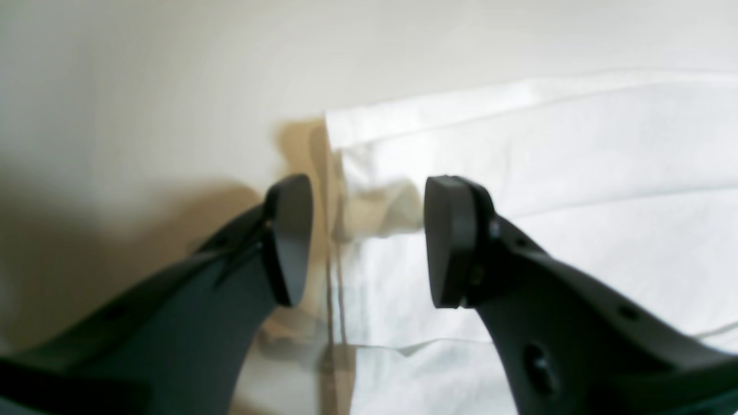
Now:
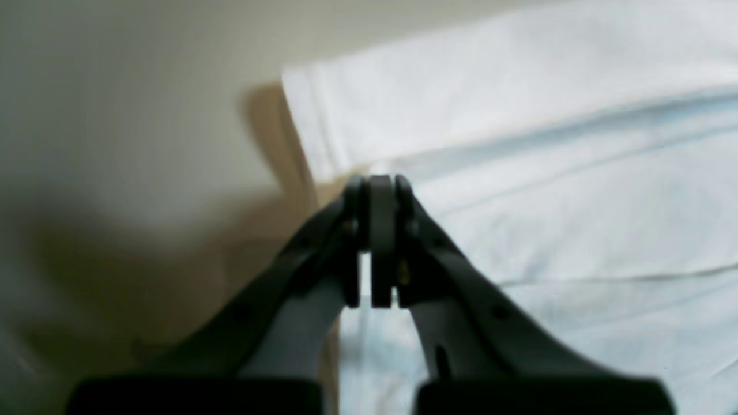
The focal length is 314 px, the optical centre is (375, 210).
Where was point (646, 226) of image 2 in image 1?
[640, 287]
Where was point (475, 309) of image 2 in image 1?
on the gripper
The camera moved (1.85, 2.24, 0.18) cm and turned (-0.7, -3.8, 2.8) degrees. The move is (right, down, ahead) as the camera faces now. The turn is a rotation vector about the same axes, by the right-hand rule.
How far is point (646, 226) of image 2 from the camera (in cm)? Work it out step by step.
Match in image 1: (640, 287)
Lens distortion: small
With the camera's turn undone = (640, 287) rotated by (0.7, 3.8, -2.8) degrees = (681, 273)
Parallax in y = 273 - 226 = 47 px
Pixels from centre = 273 - 210 = 63 px
Depth = (focal length * move down - pixels from centre * move ahead) / parallax = (314 * 2.24 - 63 * 0.18) / 47 = (703.36 - 11.34) / 47 = 692.02 / 47 = 14.7 cm
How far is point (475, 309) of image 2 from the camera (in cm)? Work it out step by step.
Match in image 1: it moves with the camera, so can't triangulate
Estimated depth: about 6.4 cm
